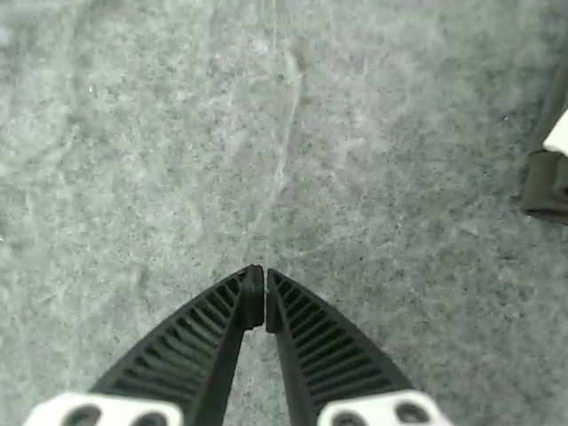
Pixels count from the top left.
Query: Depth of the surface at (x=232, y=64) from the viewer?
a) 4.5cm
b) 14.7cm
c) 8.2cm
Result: b
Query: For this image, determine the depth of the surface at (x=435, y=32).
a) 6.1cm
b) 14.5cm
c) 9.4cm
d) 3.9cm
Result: b
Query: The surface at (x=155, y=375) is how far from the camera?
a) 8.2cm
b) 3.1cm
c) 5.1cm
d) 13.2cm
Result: a
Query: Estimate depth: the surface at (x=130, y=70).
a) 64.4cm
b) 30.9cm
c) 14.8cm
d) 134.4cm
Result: c
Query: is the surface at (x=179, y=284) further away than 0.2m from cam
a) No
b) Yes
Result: a
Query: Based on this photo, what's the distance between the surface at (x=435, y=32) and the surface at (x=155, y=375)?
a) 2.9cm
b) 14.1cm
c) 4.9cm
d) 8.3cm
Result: b
